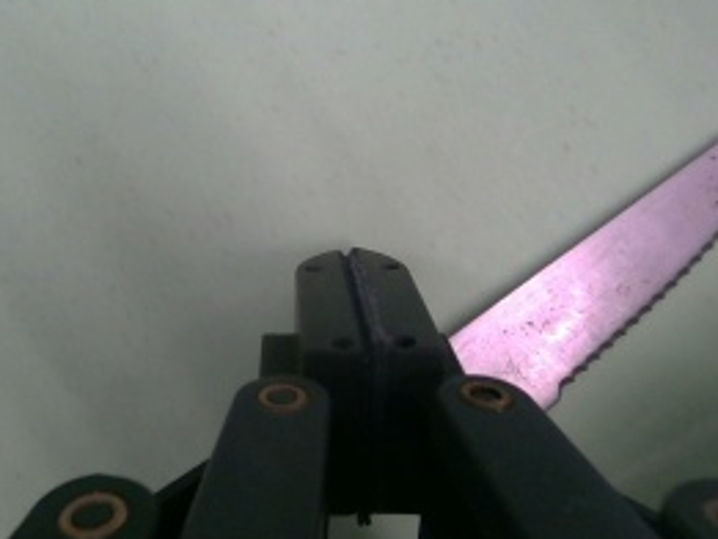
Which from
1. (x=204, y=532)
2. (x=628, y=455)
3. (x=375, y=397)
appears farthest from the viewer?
(x=628, y=455)

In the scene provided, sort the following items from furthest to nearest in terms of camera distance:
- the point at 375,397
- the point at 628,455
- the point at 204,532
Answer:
the point at 628,455 → the point at 375,397 → the point at 204,532

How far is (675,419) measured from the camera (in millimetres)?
111

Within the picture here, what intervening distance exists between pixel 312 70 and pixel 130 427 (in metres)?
0.077

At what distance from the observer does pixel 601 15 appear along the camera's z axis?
0.113 m

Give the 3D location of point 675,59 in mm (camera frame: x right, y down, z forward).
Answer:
(56, -37, 113)

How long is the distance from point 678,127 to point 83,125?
110 millimetres

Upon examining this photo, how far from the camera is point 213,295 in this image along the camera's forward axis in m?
0.112

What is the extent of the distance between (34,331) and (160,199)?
3.6cm

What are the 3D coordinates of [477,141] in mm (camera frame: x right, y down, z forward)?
(21, -23, 112)

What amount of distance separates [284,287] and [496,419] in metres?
0.054

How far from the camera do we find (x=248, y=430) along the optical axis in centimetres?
6.5

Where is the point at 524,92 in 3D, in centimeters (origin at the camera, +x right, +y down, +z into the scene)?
(3.0, -3.2, 11.3)

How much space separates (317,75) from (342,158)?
0.016 meters

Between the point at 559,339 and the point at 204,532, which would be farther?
the point at 559,339

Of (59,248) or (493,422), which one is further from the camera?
(59,248)

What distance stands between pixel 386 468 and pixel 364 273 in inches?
1.34

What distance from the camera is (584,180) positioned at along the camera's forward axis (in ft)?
0.369

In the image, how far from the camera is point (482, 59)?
11.3 centimetres

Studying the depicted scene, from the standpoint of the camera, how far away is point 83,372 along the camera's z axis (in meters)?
0.111

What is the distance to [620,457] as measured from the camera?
0.102m

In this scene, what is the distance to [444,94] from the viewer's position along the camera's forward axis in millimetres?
112

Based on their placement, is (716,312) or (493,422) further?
(716,312)
